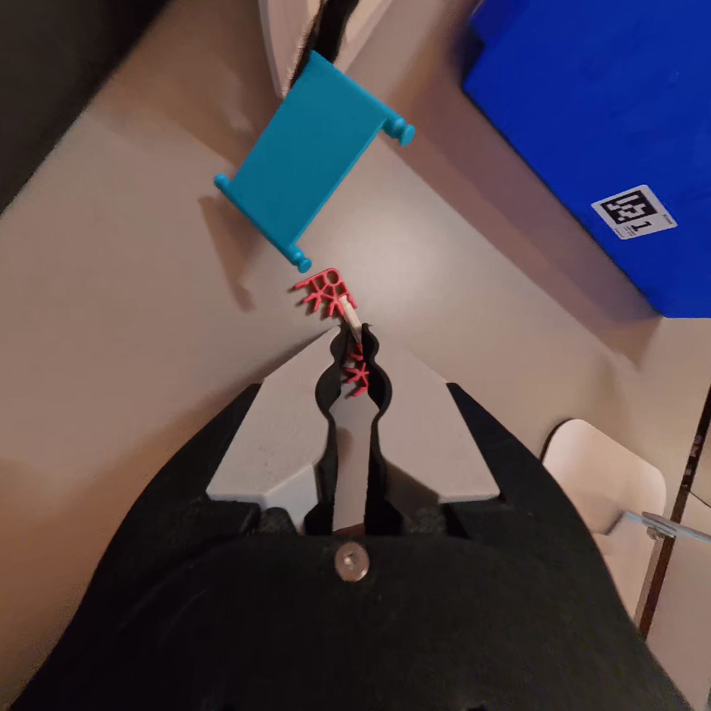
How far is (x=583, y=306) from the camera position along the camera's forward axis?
0.226m

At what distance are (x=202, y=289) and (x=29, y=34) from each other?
0.090 m

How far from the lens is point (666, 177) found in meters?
0.164

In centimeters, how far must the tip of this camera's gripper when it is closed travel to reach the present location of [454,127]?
13.7

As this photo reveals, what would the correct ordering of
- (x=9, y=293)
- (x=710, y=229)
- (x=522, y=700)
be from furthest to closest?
(x=710, y=229), (x=9, y=293), (x=522, y=700)

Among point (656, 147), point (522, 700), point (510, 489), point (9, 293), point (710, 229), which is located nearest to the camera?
point (522, 700)

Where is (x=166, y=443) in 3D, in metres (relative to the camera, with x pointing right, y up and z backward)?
(-0.081, -0.038, -0.127)

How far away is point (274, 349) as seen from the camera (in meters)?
0.143

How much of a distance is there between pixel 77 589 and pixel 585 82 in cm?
31.4

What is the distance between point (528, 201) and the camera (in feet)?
0.662

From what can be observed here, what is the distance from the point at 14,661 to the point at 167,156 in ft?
0.664

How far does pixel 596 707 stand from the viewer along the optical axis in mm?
36

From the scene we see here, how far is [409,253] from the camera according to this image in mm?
169

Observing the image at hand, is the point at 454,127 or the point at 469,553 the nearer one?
the point at 469,553

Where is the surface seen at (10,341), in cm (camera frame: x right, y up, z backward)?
(-12.5, 0.5, -10.8)

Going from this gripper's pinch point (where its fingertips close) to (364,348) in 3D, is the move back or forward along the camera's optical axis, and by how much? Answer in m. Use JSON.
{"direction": "back", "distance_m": 0.022}

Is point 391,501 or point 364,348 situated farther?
point 364,348

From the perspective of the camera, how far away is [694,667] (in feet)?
0.998

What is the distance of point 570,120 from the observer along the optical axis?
0.162 metres

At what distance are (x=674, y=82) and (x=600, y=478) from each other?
244 millimetres

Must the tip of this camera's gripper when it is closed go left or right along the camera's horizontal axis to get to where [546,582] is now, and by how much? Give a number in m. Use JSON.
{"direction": "right", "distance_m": 0.032}

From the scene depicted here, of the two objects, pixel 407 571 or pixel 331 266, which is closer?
pixel 407 571

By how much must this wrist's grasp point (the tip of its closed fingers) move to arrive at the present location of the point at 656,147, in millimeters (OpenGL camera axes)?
(154, 92, 0)

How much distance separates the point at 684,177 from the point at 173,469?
26.4cm

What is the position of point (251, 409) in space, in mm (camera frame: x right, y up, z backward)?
(-29, -15, -84)

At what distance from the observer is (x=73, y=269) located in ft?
0.374

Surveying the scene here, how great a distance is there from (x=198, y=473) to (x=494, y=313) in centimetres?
18.6
